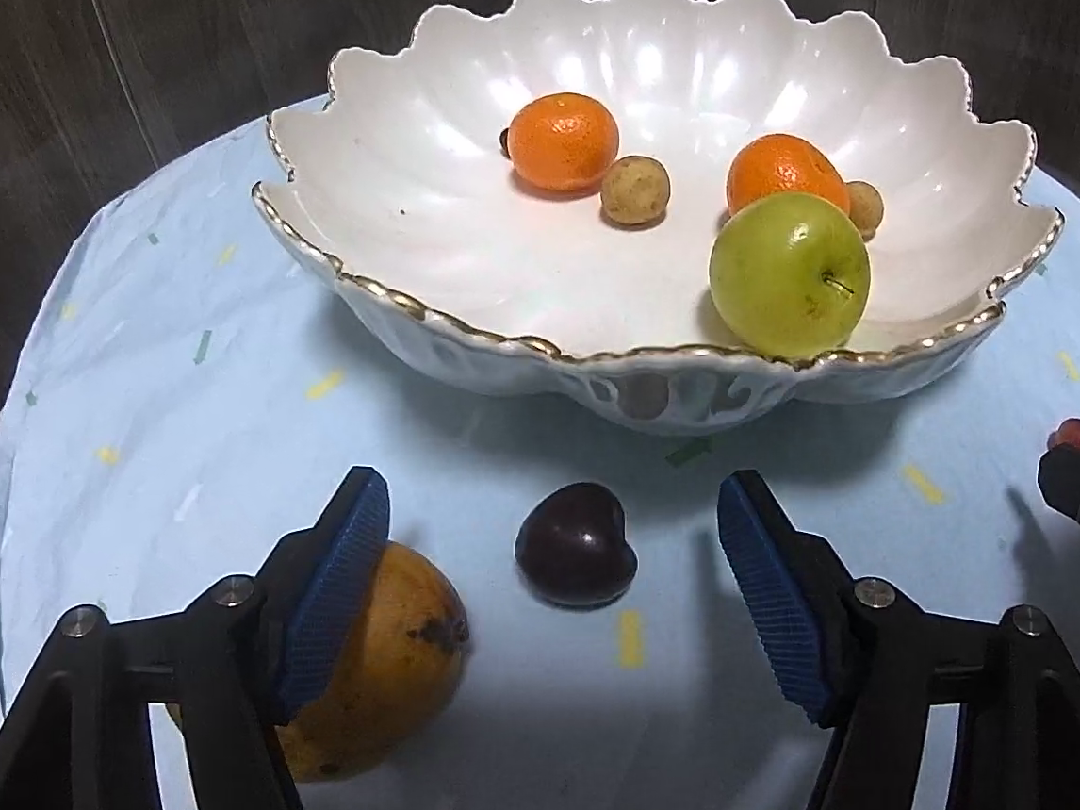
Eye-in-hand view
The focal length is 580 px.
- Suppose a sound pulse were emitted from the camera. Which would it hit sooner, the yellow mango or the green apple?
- The yellow mango
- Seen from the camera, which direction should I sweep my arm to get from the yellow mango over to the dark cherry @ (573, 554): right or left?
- Right
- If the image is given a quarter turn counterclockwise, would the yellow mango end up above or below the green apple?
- Below
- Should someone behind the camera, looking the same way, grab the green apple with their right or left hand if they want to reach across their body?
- Left
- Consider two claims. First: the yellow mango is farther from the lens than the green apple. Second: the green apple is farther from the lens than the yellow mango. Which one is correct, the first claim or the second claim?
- The second claim
